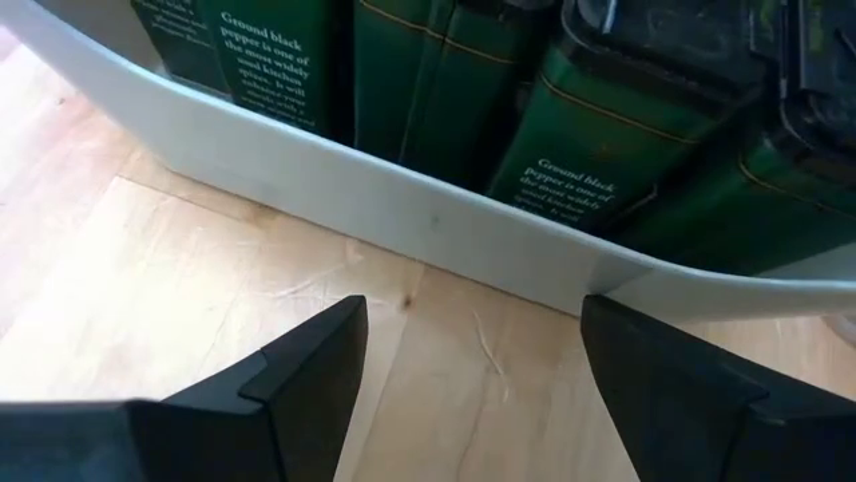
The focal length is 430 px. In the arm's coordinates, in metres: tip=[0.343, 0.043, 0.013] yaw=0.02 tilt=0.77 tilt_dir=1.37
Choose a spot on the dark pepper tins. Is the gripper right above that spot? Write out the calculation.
Dark pepper tins: pixel (629, 147)
Going straight down, the gripper lands at: (454, 334)
Offset right in the image ≈ 0.015 m
Offset up in the image ≈ 0.020 m
Image right, in the arm's axes = (cos(yaw), sin(yaw)) = (cos(0.02), sin(0.02)) = (1.000, 0.020)
Image up, in the arm's axes = (-sin(yaw), cos(yaw)) = (-0.020, 1.000)
Move = offset right * image right + offset up * image up = 0.015 * (1.000, 0.020) + 0.020 * (-0.020, 1.000) = (0.015, 0.020) m
New position = tip + move = (0.343, 0.043) + (0.015, 0.020) = (0.358, 0.063) m
Distance to move = sqrt(0.015^2 + 0.020^2) = 0.025 m
Lined up (within 0.02 m)? 0.025 >= 0.02, so no
